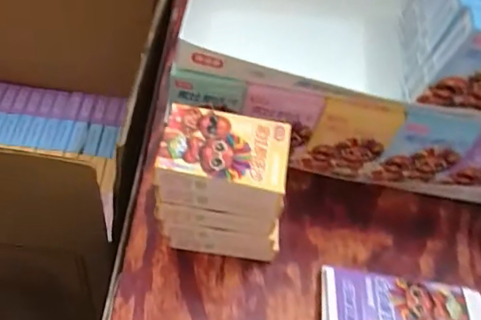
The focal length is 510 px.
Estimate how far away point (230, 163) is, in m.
0.361
